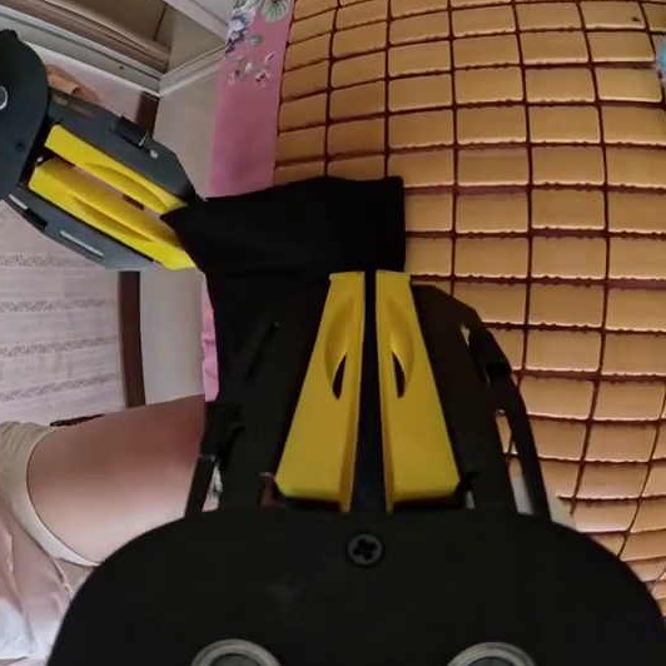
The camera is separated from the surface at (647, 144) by 116 mm.
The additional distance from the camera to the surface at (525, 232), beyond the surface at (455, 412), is 89 mm.
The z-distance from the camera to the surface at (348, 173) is 203 mm.
